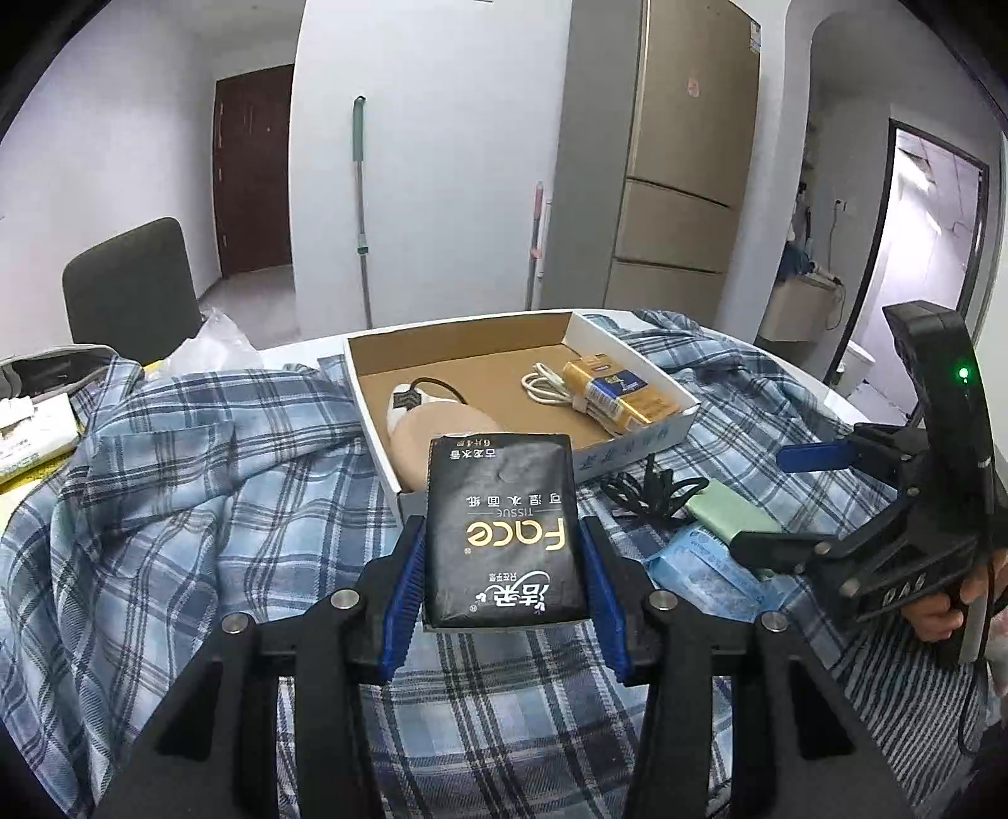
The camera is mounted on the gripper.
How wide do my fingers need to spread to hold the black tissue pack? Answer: 45mm or so.
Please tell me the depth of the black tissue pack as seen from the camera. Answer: Around 103mm.
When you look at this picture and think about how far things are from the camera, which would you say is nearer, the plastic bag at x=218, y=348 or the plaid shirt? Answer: The plaid shirt is the nearer one.
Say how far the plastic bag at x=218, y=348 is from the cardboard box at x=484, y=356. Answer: I'd say 255mm.
